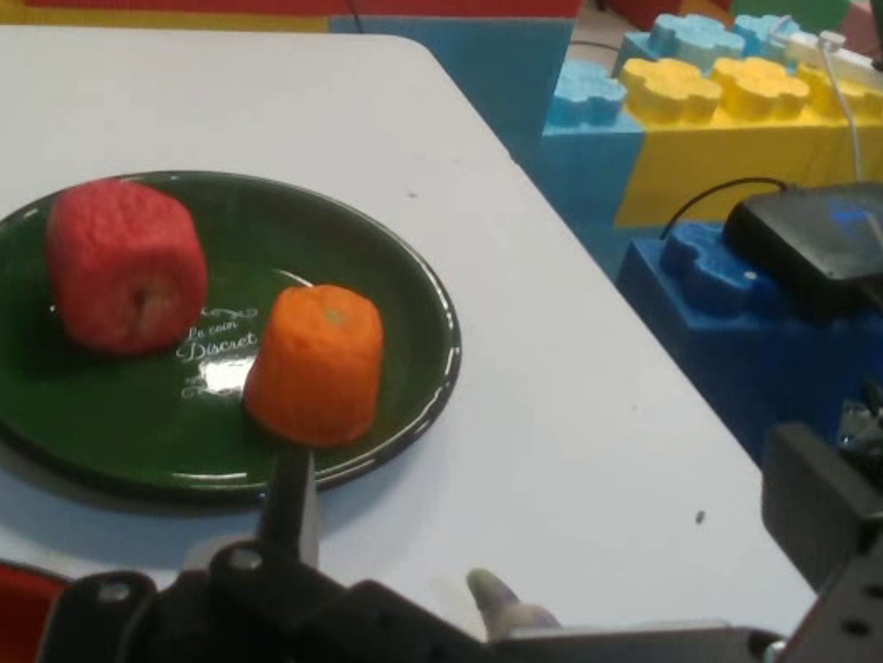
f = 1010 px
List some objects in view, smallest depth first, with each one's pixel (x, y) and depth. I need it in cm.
1. orange toy fruit: [314, 376]; 41.1 cm
2. red toy apple: [125, 261]; 42.5 cm
3. yellow toy block: [93, 17]; 98.6 cm
4. blue toy block: [727, 324]; 100.1 cm
5. blue toy block: [507, 69]; 118.4 cm
6. blue toy block: [583, 163]; 131.6 cm
7. yellow toy block: [749, 118]; 139.4 cm
8. blue toy block: [699, 41]; 149.4 cm
9. blue toy block: [757, 32]; 155.6 cm

